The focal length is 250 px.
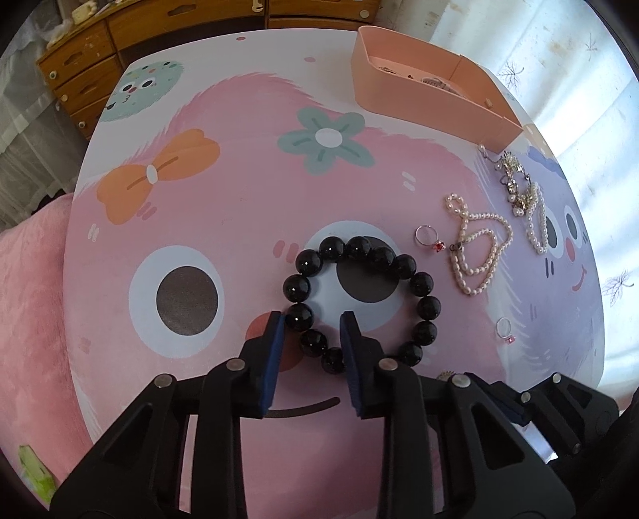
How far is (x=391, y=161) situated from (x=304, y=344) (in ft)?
0.485

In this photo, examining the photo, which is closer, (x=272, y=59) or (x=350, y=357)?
(x=350, y=357)

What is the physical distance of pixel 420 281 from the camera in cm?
13.9

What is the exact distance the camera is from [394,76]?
15.2 cm

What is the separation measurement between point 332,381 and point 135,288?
13.7cm

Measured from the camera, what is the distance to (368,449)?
0.377 ft

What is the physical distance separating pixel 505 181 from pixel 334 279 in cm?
21.1

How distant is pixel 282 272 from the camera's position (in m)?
0.144

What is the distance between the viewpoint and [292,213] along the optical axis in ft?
0.511

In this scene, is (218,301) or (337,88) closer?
(218,301)

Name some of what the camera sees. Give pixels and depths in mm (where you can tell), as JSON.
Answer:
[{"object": "black bead bracelet", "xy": [362, 304]}, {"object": "cartoon-printed worktop", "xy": [192, 192], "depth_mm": 153}]

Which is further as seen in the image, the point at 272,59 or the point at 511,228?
the point at 272,59

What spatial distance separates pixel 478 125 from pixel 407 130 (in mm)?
81

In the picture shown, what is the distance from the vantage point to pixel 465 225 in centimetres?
16.5

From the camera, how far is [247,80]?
19.5cm

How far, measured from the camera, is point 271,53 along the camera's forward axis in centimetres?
21.6

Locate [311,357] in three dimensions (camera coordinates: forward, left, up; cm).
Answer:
(13.1, 0.1, -6.1)

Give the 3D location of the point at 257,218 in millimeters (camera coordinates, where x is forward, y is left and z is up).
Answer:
(152, 36, 20)
